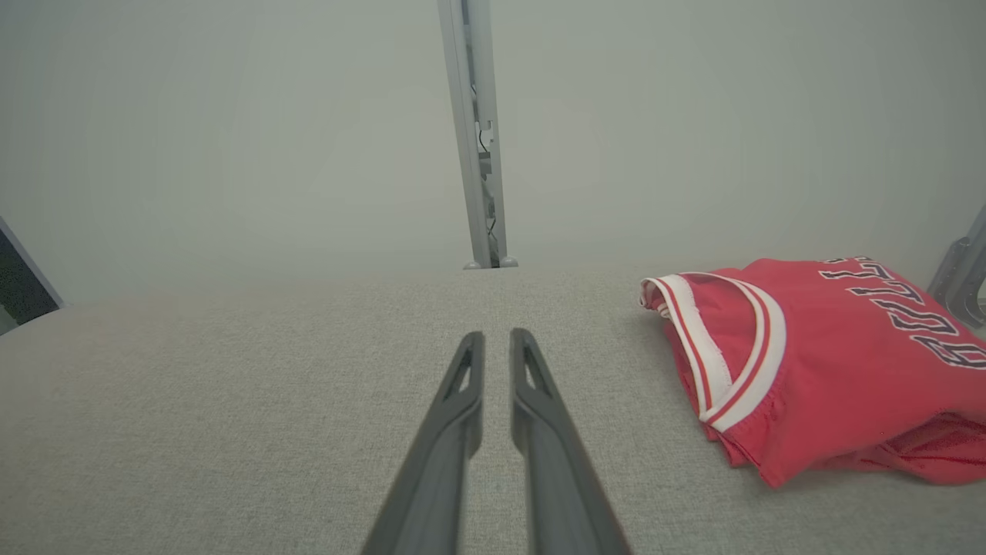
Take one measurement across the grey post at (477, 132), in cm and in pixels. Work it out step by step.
Actual size ≈ 7.4 cm
Endpoints: (456, 135), (498, 131)
Size in pixels = √((498 - 456)² + (135 - 131)²) = 42 px
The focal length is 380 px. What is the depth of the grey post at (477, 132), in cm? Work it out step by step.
Depth = focal length · actual size / size in pixels = 380 · 7.4 / 42 = 67.0 cm
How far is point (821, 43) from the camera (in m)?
0.57
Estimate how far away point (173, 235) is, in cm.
76.3
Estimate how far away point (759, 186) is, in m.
0.68
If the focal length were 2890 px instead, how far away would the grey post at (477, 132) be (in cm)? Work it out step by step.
Depth = focal length · actual size / size in pixels = 2890 · 7.4 / 42 = 509.2 cm
